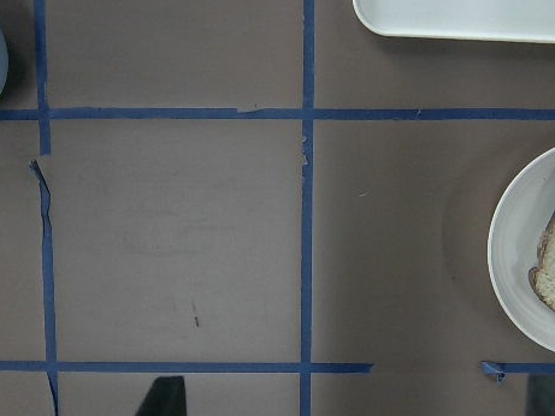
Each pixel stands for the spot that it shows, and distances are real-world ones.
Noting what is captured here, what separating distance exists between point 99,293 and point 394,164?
301 millimetres

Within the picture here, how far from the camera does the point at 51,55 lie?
20.11 inches

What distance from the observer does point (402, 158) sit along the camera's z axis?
0.503m

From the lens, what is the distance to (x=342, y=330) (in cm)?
52.7

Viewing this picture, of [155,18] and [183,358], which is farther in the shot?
[183,358]

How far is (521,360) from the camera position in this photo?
0.521 m

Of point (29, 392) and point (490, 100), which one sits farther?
point (29, 392)

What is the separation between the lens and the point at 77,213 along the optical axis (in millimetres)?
529

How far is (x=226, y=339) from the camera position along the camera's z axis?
53.6 cm

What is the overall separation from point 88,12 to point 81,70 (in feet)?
0.170

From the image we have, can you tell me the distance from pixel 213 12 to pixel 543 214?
35.1 cm

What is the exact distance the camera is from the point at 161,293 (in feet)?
1.751

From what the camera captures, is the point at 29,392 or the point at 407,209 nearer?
the point at 407,209

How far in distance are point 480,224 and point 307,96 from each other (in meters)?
0.199

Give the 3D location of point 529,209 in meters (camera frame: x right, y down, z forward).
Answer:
(0.230, 0.002, 0.498)

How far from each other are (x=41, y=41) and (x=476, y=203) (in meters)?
0.422

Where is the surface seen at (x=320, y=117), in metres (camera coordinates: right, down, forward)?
(0.039, -0.083, 0.503)

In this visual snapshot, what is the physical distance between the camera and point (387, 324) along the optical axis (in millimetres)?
524

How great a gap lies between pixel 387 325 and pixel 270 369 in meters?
0.119

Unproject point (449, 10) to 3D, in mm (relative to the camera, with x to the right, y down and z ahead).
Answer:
(153, -176, 481)

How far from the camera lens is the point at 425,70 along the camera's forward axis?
49.1cm
